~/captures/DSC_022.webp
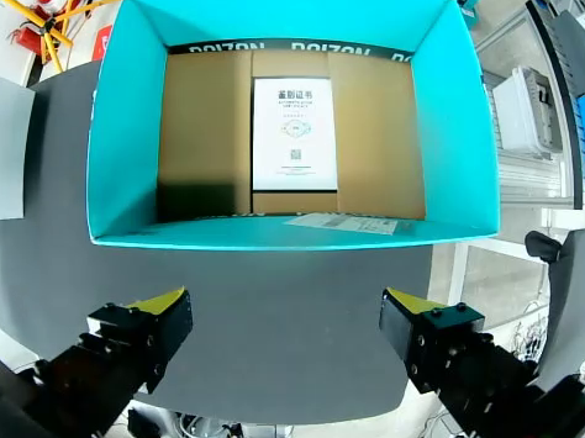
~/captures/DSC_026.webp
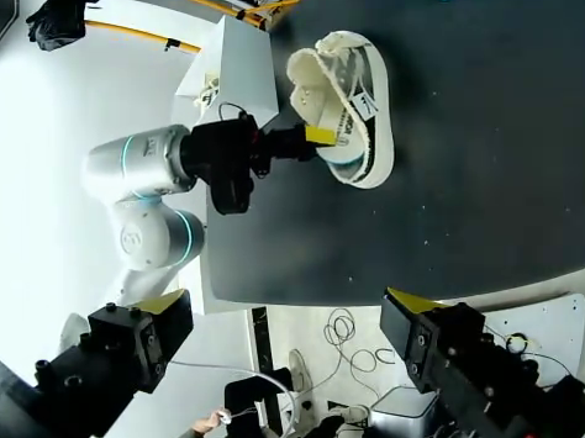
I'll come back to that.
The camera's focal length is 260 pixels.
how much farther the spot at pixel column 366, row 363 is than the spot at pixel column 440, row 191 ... 86.4 centimetres
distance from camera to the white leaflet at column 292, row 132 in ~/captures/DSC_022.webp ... 34.1 centimetres
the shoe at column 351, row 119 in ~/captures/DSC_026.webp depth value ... 30.6 centimetres
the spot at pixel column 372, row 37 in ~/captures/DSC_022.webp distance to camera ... 28.5 centimetres
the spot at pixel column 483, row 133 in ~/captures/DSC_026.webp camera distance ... 21.9 centimetres
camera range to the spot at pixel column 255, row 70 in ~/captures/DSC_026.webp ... 50.3 centimetres
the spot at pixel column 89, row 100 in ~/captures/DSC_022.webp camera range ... 32.5 centimetres
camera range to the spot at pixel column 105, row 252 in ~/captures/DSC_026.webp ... 119.2 centimetres
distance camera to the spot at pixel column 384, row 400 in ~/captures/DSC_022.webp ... 38.1 centimetres
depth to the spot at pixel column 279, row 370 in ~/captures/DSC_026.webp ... 144.9 centimetres
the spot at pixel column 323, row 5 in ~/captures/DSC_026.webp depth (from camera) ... 41.8 centimetres
